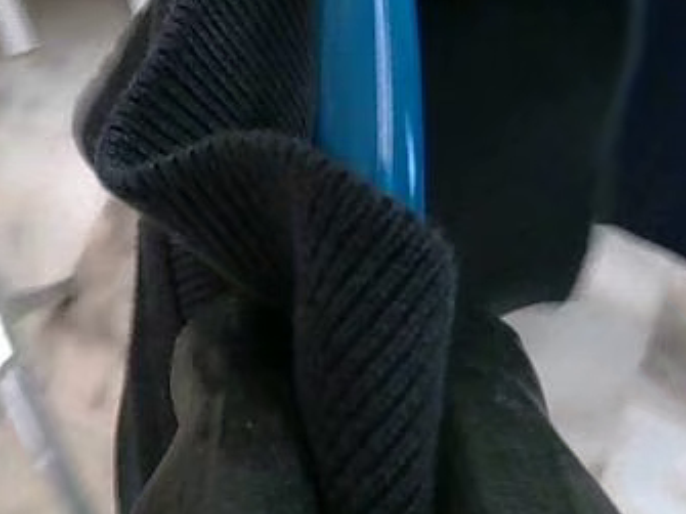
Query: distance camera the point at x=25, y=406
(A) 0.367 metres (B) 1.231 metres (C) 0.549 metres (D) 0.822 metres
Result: C
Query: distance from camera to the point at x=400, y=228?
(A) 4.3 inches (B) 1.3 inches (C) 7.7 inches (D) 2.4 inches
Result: D
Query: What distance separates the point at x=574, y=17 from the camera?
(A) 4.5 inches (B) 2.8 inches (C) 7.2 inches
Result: A
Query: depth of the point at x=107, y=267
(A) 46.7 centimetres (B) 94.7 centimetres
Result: B
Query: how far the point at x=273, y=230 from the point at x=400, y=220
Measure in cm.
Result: 1.6 centimetres.
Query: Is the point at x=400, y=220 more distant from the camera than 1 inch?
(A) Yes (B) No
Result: A
